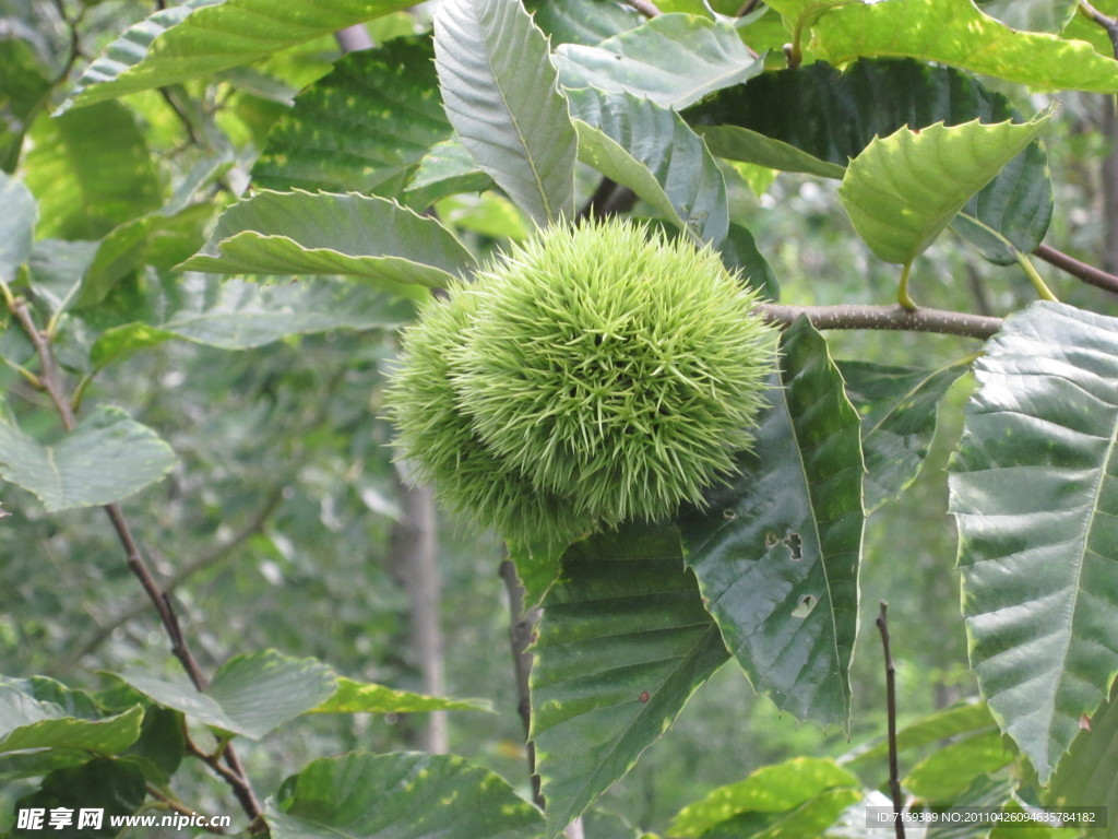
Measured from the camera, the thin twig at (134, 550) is 0.43 m away.
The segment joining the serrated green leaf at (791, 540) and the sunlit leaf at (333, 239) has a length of 0.12 m.
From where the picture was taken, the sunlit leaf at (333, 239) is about 0.33 m away.
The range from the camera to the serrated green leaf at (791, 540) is 0.30 m.
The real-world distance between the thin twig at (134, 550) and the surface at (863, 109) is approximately 0.24 m.
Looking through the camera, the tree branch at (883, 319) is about 0.32 m away.
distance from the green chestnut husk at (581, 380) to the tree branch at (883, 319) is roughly 0.07 m
